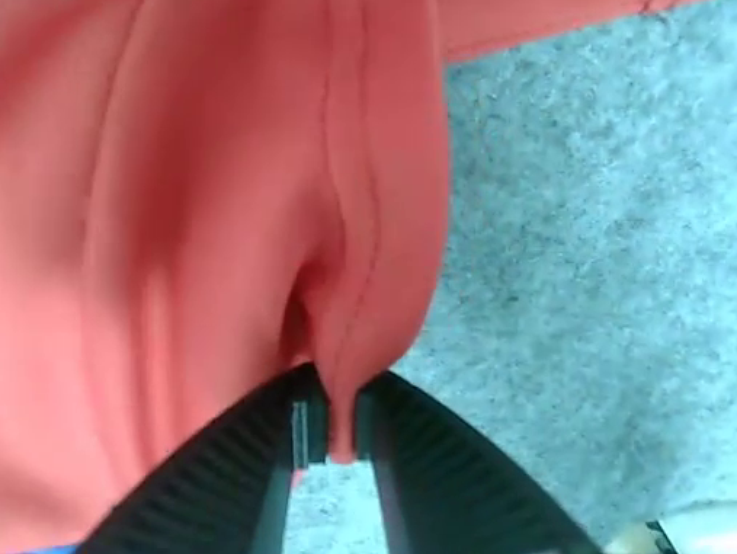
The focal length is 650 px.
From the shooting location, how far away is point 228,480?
0.319ft

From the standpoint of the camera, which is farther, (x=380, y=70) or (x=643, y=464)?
(x=643, y=464)

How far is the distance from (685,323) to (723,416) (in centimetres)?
4.2

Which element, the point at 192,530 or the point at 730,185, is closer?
the point at 192,530

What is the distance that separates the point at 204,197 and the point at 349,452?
2.30 inches

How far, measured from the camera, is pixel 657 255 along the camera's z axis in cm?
17.2

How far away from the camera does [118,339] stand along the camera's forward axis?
5.65 inches

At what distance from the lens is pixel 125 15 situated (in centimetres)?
11.9

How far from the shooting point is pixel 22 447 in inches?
6.13

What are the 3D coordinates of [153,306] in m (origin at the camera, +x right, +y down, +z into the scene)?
(-0.046, 0.006, 0.141)

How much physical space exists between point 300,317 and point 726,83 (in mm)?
110

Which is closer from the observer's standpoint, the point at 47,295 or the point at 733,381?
the point at 47,295

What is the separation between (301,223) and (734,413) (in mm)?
158

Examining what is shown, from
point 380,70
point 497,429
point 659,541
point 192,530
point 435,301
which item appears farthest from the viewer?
point 659,541

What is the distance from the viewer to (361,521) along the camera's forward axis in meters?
0.215

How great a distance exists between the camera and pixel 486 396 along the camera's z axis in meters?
0.192

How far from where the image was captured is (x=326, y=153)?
0.128m

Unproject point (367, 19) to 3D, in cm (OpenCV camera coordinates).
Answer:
(0.0, -4.7, 11.9)

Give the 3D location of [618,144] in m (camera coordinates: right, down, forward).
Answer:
(0.059, -0.031, 0.154)

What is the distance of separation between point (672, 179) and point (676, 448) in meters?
0.097

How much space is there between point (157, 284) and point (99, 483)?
0.057 m

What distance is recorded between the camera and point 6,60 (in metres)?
0.120

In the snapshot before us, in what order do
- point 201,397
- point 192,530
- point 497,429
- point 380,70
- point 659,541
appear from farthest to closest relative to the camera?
point 659,541, point 497,429, point 201,397, point 380,70, point 192,530
